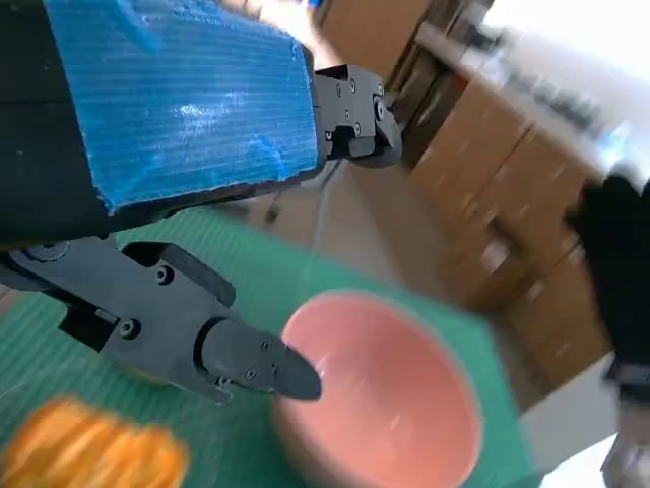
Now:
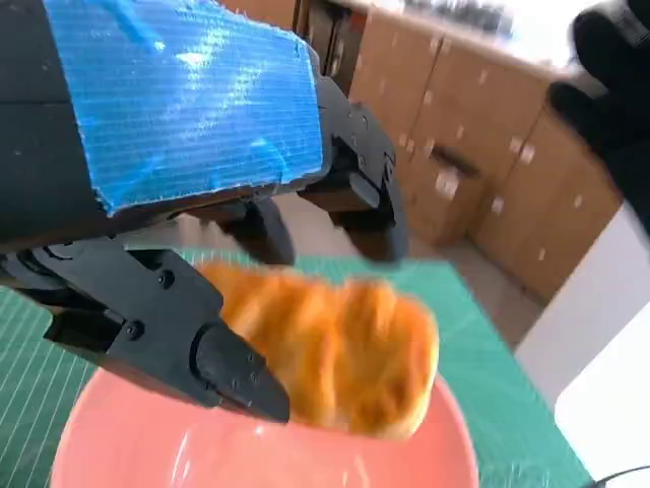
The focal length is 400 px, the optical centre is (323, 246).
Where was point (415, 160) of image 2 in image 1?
[473, 223]
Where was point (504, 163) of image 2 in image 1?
[553, 254]
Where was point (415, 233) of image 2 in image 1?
[451, 290]
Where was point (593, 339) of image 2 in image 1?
[585, 436]
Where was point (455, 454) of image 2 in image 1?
[465, 437]
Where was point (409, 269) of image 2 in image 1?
[452, 321]
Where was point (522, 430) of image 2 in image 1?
[504, 460]
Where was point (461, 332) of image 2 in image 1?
[479, 380]
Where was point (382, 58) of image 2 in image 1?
[470, 124]
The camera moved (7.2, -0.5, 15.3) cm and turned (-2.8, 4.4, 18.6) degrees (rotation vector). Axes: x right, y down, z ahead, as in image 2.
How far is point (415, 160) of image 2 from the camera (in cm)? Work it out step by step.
Match in image 1: (473, 223)
Lens distortion: small
Without the rotation = (473, 223) rotated by (2.8, -4.4, -18.6) degrees = (422, 163)
Disparity in x = 422 - 415 = 7 px, too small to triangulate
Estimated depth ≈ 178.8 cm
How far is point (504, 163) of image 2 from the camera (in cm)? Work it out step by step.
Match in image 1: (553, 254)
Lens distortion: small
Without the rotation = (553, 254) rotated by (2.8, -4.4, -18.6) degrees = (503, 168)
Disparity in y = 168 - 163 = 5 px, too small to triangulate
Estimated depth ≈ 169.4 cm
